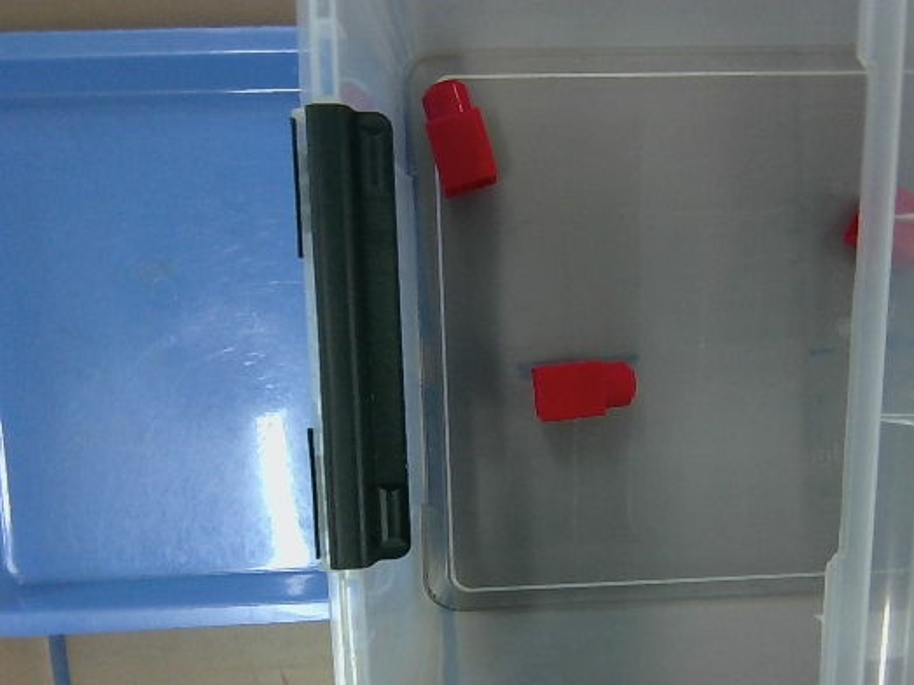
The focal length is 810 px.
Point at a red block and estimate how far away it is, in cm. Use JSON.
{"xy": [462, 152], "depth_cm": 44.1}
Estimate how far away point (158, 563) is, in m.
0.492
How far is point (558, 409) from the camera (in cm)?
45.6
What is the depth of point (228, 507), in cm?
49.0
